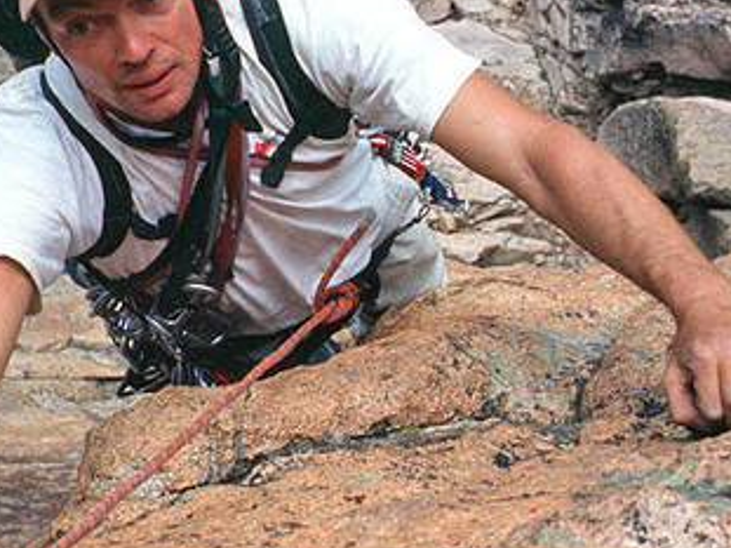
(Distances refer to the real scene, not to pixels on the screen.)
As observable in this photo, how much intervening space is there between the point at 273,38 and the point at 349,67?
0.19 meters

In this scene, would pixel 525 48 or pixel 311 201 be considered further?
pixel 525 48

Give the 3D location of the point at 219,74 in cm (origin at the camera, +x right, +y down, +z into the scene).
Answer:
(-34, -47, 280)

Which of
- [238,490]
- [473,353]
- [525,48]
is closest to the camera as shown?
[238,490]

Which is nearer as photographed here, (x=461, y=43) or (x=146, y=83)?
(x=146, y=83)

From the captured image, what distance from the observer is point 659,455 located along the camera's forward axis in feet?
6.69

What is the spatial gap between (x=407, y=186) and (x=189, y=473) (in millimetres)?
1413

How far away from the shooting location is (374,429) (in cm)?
259

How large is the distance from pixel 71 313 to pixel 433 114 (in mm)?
4774

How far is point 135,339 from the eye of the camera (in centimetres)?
338

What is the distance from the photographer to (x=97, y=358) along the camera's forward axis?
652cm

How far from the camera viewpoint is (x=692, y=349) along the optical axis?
222 cm

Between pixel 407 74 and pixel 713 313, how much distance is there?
88cm

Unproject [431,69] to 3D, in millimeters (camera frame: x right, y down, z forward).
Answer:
(145, -457, 2716)

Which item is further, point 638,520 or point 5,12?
point 5,12

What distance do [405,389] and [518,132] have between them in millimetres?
606

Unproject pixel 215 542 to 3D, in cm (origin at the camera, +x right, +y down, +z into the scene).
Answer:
(-26, 46, 210)

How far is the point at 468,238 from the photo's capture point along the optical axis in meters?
9.31

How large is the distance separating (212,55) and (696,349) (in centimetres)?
126

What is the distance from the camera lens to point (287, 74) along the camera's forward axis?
2881 mm

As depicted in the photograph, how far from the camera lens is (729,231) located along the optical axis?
7.42m

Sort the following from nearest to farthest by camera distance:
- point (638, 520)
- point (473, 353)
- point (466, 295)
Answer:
point (638, 520) < point (473, 353) < point (466, 295)

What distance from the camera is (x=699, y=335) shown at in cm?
224
